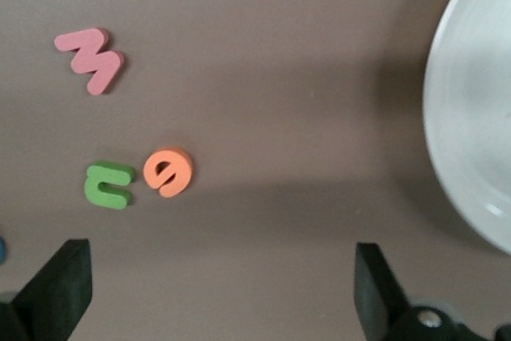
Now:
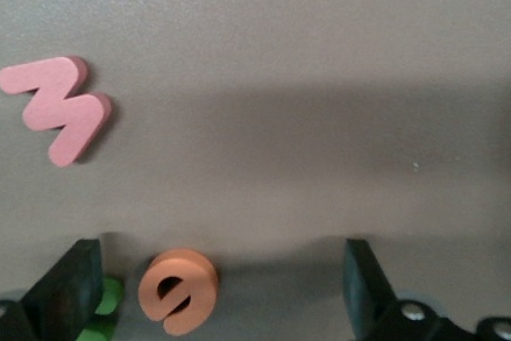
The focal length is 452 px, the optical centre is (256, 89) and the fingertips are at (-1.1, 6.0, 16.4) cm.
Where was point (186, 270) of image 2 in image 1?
[173, 158]
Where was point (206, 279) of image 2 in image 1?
[185, 163]
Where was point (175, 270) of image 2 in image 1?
[166, 157]
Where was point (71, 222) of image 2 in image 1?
[101, 131]
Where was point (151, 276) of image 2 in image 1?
[152, 160]
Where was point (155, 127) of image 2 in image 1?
[151, 71]
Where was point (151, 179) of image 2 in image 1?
[151, 103]
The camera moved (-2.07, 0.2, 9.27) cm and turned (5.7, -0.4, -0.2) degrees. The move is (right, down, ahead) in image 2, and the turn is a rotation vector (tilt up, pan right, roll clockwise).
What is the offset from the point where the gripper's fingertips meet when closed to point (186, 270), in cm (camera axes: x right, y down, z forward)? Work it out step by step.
Match in image 1: (173, 158)
Lens distortion: small
With the camera's turn undone = (173, 158) rotated by (-5.7, 0.4, 0.2) degrees = (174, 204)
Shift in y = 204 - 270 = -66 px
Pixels from centre = 204 - 89 = 115 px
Depth = (focal length * move down - pixels from centre * move ahead) / shift = (452 * 0.2 - 115 * 9.27) / (-66) = (90.4 - 1066.05) / (-66) = -975.65 / (-66) = 14.8 cm
Right of the camera = (x - centre x) * depth / focal length = (186 - 256) * 14.8 / 452 = -2.3 cm
Down from the camera = (y - centre y) * depth / focal length = (270 - 89) * 14.8 / 452 = 5.9 cm
Offset = (right, down, depth) - fingertips = (-2.3, 5.9, 14.8) - (-1.1, 6.0, 16.4) = (-1.2, -0.1, -1.6) cm
Between the fingers? yes
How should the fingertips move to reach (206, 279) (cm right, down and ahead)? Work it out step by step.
Match in image 1: (185, 163)
Lens distortion: small
With the camera's turn undone = (185, 163) rotated by (-5.7, 0.4, 0.2) degrees = (186, 210)
Shift in y = 210 - 279 = -69 px
Pixels from centre = 210 - 89 = 121 px
Depth = (focal length * move down - pixels from centre * move ahead) / shift = (452 * 0.2 - 121 * 9.27) / (-69) = (90.4 - 1121.67) / (-69) = -1031.27 / (-69) = 14.9 cm
Right of the camera = (x - centre x) * depth / focal length = (206 - 256) * 14.9 / 452 = -1.6 cm
Down from the camera = (y - centre y) * depth / focal length = (279 - 89) * 14.9 / 452 = 6.3 cm
Offset = (right, down, depth) - fingertips = (-1.6, 6.3, 14.9) - (-1.1, 6.0, 16.4) = (-0.5, 0.3, -1.5) cm
Between the fingers? yes
